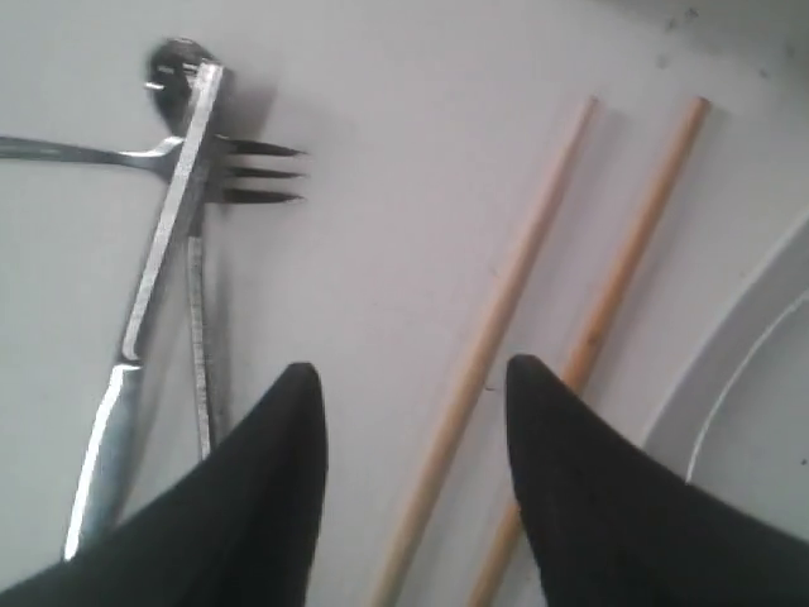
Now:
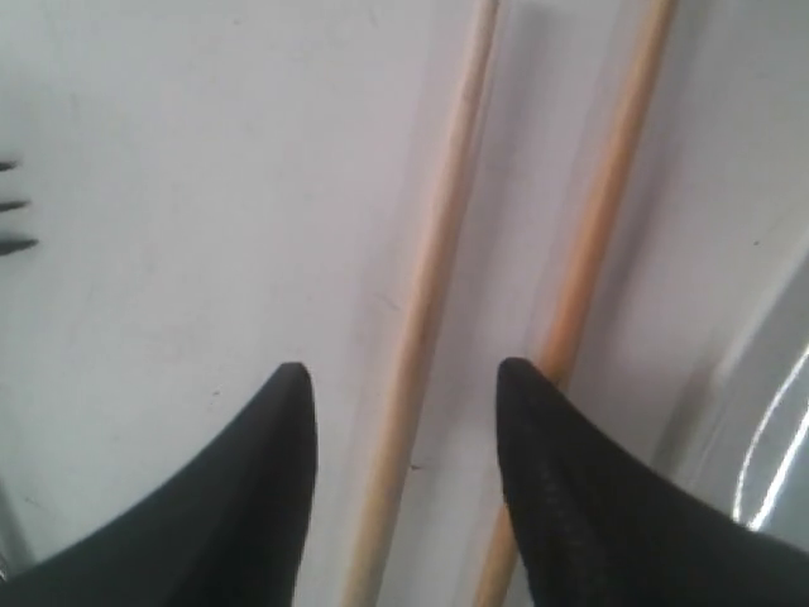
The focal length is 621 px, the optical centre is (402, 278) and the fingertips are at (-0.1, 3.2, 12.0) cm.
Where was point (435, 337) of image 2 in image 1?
[515, 302]
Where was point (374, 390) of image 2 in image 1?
[469, 333]
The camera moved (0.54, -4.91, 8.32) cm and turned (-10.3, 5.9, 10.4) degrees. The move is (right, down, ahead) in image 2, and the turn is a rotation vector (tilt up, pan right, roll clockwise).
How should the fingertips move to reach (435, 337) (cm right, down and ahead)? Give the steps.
Same point in image 1: (515, 302)
Lens distortion: small
With the camera's turn undone = (515, 302) rotated by (10.3, -5.9, -10.4) degrees = (443, 176)
Parallax in y = 176 − 337 = -161 px
Pixels from centre = 176 − 278 = -102 px
Depth = (focal length × move down − pixels from centre × move ahead) / parallax = (621 × (-4.91) − (-102) × 8.32) / (-161) = (-3049.11 − (-848.64)) / (-161) = -2200.47 / (-161) = 13.7 cm
Right of the camera = (x − centre x) × depth / focal length = (435 − 402) × 13.7 / 621 = 0.7 cm
Down from the camera = (y − centre y) × depth / focal length = (337 − 278) × 13.7 / 621 = 1.3 cm
From the fingertips = (right, down, depth) − fingertips = (0.7, 1.3, 13.7) − (-0.1, 3.2, 12.0) = (0.8, -1.9, 1.7) cm
Would the fingertips close on that exact spot? no
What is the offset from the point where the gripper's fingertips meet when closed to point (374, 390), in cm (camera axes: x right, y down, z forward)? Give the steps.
Same point in image 1: (469, 333)
Lens distortion: small
With the camera's turn undone = (469, 333) rotated by (10.3, -5.9, -10.4) degrees = (404, 214)
Parallax in y = 214 − 390 = -176 px
Pixels from centre = 214 − 278 = -64 px
Depth = (focal length × move down − pixels from centre × move ahead) / parallax = (621 × (-4.91) − (-64) × 8.32) / (-176) = (-3049.11 − (-532.48)) / (-176) = -2516.63 / (-176) = 14.3 cm
Right of the camera = (x − centre x) × depth / focal length = (374 − 402) × 14.3 / 621 = -0.6 cm
Down from the camera = (y − centre y) × depth / focal length = (390 − 278) × 14.3 / 621 = 2.6 cm
From the fingertips = (right, down, depth) − fingertips = (-0.6, 2.6, 14.3) − (-0.1, 3.2, 12.0) = (-0.5, -0.6, 2.3) cm
Would the fingertips close on that exact spot? no
